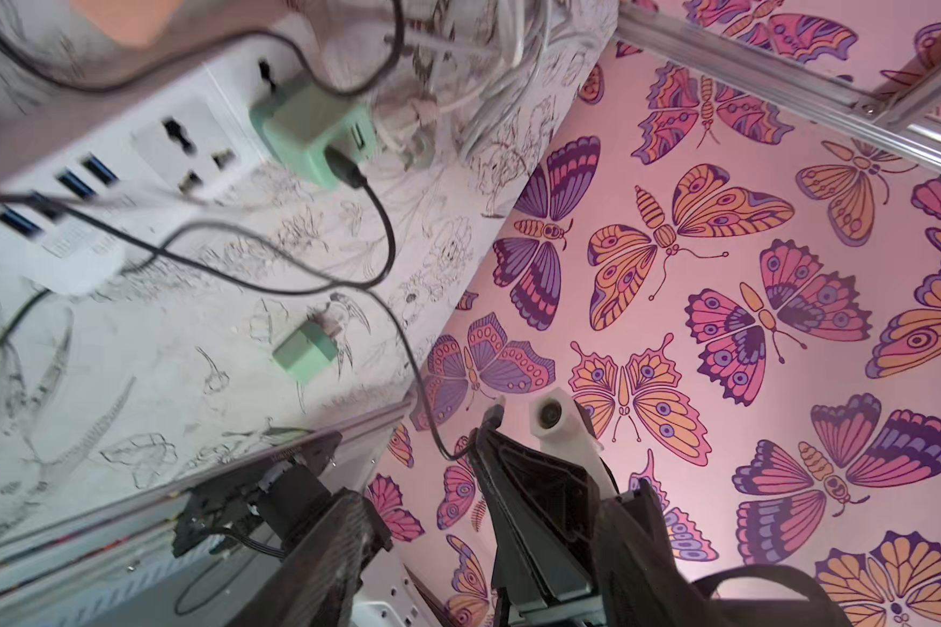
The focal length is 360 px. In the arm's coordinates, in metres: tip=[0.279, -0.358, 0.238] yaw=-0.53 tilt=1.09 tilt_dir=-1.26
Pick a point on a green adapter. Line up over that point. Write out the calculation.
Green adapter: at (303, 122)
Spot straight below the gripper: (89, 189)
Error right in the image ≈ 0.080 m
Error up in the image ≈ -0.005 m (as if seen from straight overhead; perspective puts the point's pixel above the landing spot)
Image right, in the arm's axes = (cos(yaw), sin(yaw)) = (cos(-0.53), sin(-0.53)) = (0.863, -0.506)
Image up, in the arm's axes = (-sin(yaw), cos(yaw)) = (0.506, 0.863)
Move = error right * image right + error up * image up = 0.080 * (0.863, -0.506) + (-0.005) * (0.506, 0.863) = (0.067, -0.045) m
Goal = tip + move = (0.279, -0.358) + (0.067, -0.045) = (0.346, -0.403) m
Distance to move = sqrt(0.067^2 + (-0.045)^2) = 0.081 m
Lined up before moving (within 0.02 m)? 0.081 >= 0.02, so no
